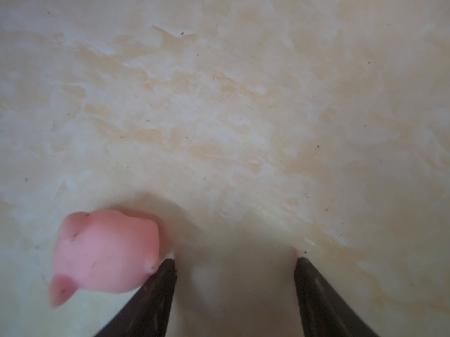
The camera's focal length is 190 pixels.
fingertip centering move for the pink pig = 5.3 cm to the left, 2.2 cm up
